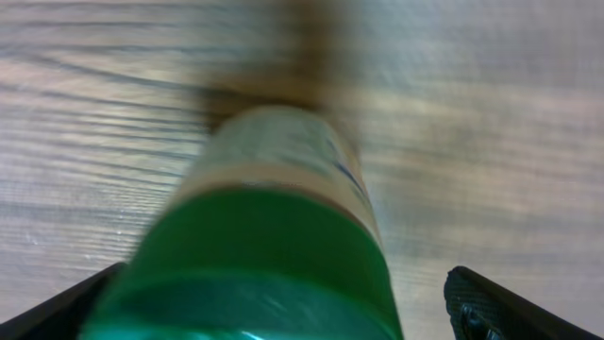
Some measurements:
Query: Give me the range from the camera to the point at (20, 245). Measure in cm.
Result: The point at (20, 245) sits about 16.1 centimetres away.
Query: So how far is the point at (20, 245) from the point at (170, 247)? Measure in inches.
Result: 6.1 inches
